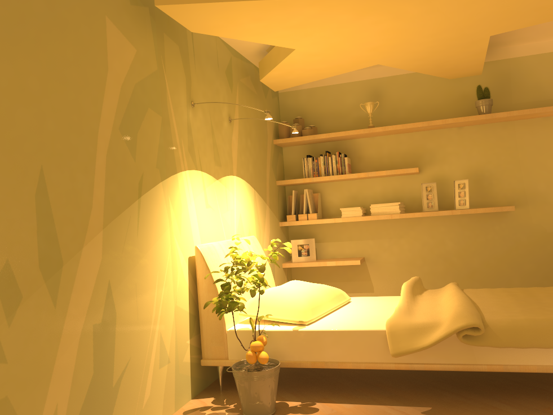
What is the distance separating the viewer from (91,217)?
2.20m

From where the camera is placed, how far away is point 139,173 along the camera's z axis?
2.59m

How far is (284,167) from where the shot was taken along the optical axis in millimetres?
5124

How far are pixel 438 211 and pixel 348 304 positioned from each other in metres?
1.51

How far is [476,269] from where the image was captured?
180 inches

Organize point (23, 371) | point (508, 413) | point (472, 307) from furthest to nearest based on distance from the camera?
1. point (472, 307)
2. point (508, 413)
3. point (23, 371)

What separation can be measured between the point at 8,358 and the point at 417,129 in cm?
385

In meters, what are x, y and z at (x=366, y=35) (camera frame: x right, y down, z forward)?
(0.58, -1.11, 3.22)

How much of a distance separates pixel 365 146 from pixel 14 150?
3578 mm

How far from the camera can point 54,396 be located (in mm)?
1919

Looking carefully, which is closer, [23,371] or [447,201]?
[23,371]

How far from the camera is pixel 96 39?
232 centimetres

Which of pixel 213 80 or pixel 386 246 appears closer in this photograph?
pixel 213 80

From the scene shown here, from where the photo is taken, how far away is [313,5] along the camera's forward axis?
8.87 ft

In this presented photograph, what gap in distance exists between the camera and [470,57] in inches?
152

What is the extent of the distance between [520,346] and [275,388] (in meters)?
1.24

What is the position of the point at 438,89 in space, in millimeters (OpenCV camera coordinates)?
(1519, -1105, 4667)

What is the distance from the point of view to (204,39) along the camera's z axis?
3481 mm

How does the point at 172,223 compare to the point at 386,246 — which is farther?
the point at 386,246

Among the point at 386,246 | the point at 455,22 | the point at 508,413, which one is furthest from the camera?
the point at 386,246

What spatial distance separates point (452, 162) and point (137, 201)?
3.16 m

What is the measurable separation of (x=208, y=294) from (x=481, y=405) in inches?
62.8

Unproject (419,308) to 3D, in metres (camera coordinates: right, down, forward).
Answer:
(0.85, 0.60, 2.96)
